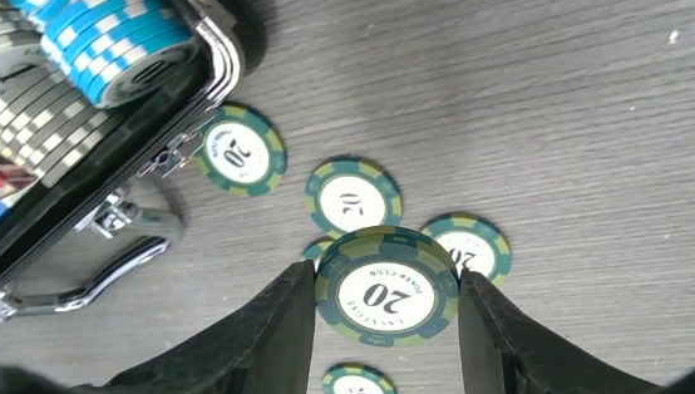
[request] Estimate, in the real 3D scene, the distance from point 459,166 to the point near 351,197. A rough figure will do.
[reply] 45 mm
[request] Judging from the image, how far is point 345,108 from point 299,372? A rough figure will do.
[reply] 105 mm
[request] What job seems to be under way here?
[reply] The gripper seems to be picking up or moving loose poker chips.
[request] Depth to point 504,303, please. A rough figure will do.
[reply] 110 mm
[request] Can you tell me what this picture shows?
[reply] A black two-fingered gripper holds a round green-rimmed chip above a grey wood-grain surface, with similar chips lying below and an open case of stacked chips at the upper left.
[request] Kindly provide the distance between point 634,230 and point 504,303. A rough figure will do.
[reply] 109 mm
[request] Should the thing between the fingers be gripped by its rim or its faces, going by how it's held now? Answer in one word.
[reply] Rim
